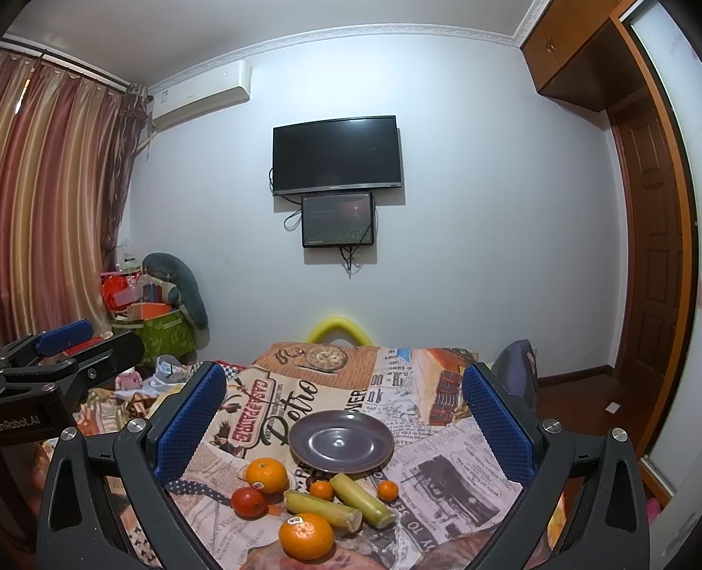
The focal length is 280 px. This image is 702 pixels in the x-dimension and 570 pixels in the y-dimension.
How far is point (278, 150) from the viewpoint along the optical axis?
1.488 meters

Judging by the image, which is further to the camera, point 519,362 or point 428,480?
point 519,362

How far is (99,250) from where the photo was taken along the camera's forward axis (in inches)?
56.11

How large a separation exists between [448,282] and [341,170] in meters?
0.865

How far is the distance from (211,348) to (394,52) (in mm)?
2383

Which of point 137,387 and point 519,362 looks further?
point 519,362

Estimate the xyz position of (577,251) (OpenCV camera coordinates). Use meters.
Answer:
(1.499, -0.226, 1.420)

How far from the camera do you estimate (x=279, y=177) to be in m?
1.505

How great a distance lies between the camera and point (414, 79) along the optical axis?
1.411 m

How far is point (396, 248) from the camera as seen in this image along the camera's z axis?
61.29 inches

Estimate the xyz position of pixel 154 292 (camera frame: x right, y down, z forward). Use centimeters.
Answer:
(-121.2, 4.6, 144.5)

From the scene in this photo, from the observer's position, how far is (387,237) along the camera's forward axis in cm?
155.5

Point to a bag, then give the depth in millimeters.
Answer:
(516, 369), 1318 millimeters

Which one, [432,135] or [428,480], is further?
[432,135]

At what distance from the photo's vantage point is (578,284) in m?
1.443

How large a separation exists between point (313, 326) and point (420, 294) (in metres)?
0.651

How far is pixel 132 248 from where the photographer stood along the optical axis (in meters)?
1.701

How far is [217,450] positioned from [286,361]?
399mm

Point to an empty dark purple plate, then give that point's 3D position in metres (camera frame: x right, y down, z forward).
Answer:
(340,440), at (-0.017, 0.297, 0.482)
